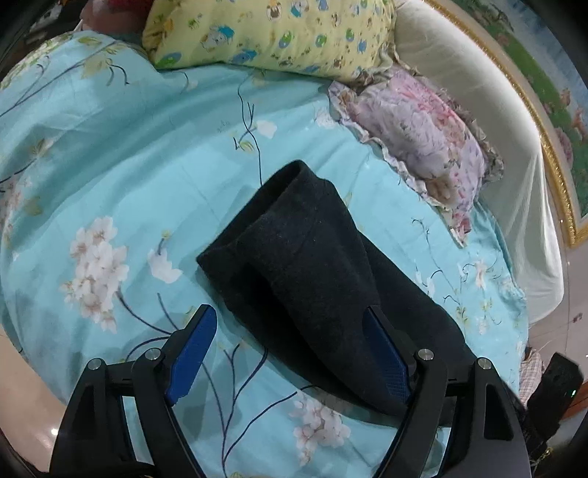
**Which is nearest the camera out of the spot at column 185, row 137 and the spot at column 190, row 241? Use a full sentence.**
Of the spot at column 185, row 137 and the spot at column 190, row 241, the lower depth value goes to the spot at column 190, row 241.

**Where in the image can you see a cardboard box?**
I don't see the cardboard box anywhere in the frame.

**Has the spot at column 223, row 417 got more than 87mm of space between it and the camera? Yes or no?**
yes

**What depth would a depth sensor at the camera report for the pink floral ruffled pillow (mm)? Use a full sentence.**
From the viewpoint of this photo, the pink floral ruffled pillow is 366mm away.

